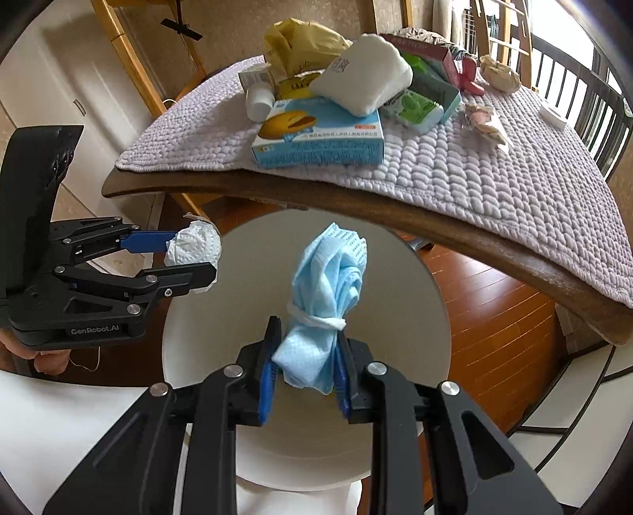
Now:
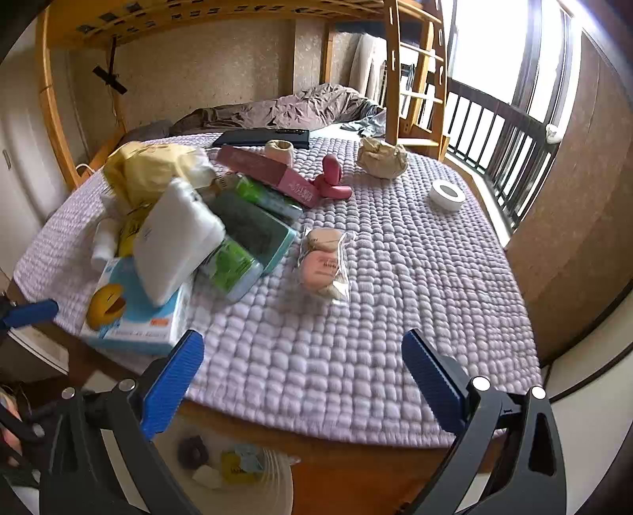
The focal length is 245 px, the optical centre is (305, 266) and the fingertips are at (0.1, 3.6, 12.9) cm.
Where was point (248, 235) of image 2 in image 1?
[424, 91]
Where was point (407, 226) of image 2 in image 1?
[531, 124]
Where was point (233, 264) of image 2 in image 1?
[420, 104]
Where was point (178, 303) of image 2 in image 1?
[378, 119]
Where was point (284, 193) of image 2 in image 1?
[442, 72]
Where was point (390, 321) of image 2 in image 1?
[540, 175]
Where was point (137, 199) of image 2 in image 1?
[295, 68]
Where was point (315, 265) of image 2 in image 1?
[483, 118]
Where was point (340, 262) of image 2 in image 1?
[497, 125]
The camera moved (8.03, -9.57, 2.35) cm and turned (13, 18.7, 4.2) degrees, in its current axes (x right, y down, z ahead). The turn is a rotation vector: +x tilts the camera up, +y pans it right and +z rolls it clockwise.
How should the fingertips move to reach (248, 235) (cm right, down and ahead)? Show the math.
In image 1: (424, 91)
Lens distortion: too large to triangulate
Depth: about 19.0 cm
Right of the camera = (x - centre x) * depth / focal length = (248 - 305) * 19.0 / 245 = -4.4 cm
Down from the camera = (y - centre y) * depth / focal length = (235 - 266) * 19.0 / 245 = -2.4 cm
Offset = (right, down, depth) - fingertips = (-4.4, -2.4, 19.0) - (0.1, 3.6, 12.9) = (-4.5, -6.0, 6.1) cm
Between the fingers? no
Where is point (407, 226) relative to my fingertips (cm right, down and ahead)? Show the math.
In image 1: (531, 124)
Lens distortion: too large to triangulate
Depth: about 24.2 cm
Right of the camera: about 10.9 cm
Down from the camera: about -4.3 cm
Offset = (right, down, depth) - fingertips = (10.9, -4.3, 24.2) - (0.1, 3.6, 12.9) = (10.8, -7.9, 11.3) cm
Between the fingers? no
